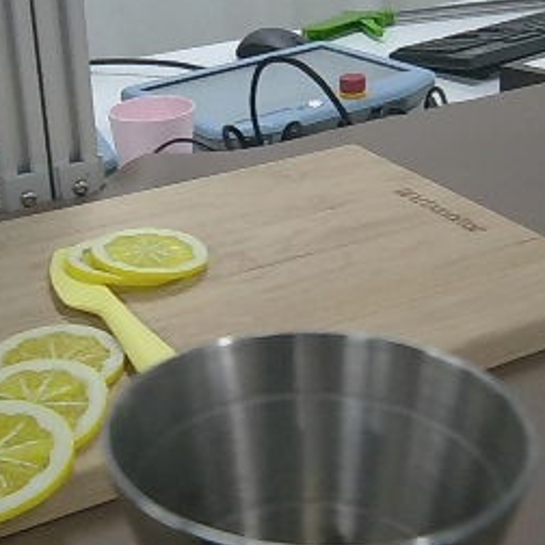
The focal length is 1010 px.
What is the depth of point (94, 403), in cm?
37.3
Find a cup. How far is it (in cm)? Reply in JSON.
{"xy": [321, 485], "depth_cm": 13.9}
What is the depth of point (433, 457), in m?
0.130
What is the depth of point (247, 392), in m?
0.136
